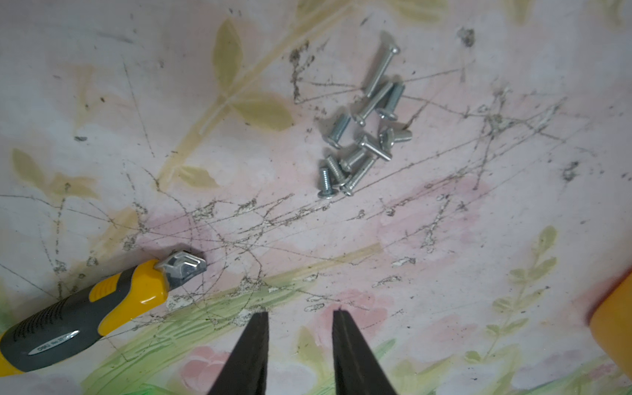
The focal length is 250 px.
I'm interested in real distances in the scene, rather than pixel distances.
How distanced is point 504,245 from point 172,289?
0.229 m

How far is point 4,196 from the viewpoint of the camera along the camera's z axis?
0.121 m

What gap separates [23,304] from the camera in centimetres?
15.8

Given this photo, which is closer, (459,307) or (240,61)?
(240,61)

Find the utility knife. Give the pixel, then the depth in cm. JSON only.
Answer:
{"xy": [77, 314], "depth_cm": 14.3}

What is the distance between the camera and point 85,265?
0.149 meters

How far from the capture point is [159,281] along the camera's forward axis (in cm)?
14.6

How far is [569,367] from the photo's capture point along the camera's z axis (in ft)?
0.962

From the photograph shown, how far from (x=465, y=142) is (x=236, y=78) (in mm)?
125

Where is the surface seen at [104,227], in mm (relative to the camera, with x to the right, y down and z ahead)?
(-123, 16, 138)

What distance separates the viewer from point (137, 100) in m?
0.108

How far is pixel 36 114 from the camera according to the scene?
105 millimetres

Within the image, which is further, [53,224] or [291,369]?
[291,369]

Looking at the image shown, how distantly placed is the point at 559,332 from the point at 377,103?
0.948 feet

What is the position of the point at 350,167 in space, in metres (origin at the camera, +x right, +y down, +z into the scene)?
(0.018, -0.015, 0.133)

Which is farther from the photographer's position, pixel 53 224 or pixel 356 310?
pixel 356 310

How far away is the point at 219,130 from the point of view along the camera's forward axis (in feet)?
0.394

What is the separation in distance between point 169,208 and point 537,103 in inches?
8.06
